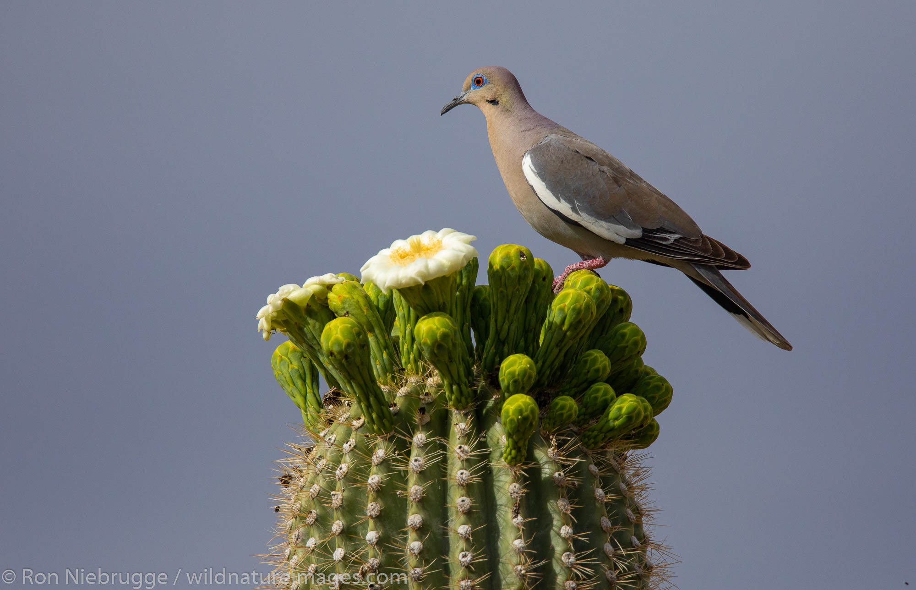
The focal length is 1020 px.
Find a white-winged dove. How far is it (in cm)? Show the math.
Position in the image: (598, 198)
Edges: (458, 96), (790, 346)
Size in pixels = √((790 - 458)² + (346 - 96)²) = 416 px
Actual size ≈ 27.5 cm
Depth = focal length × actual size / size in pixels = 1020 × 27.5 / 416 = 67.4 cm
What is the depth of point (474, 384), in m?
0.517
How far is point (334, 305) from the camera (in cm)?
52.7
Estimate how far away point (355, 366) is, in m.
0.495
